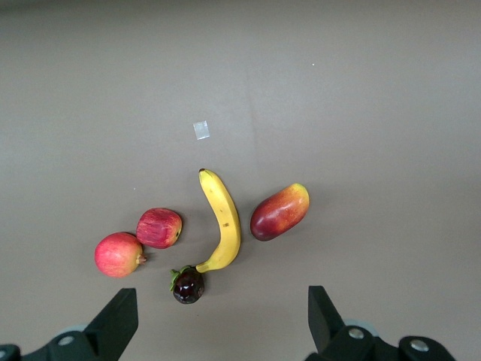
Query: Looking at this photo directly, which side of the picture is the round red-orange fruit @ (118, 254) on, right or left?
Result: left
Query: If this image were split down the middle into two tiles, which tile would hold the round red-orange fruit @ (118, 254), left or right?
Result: left
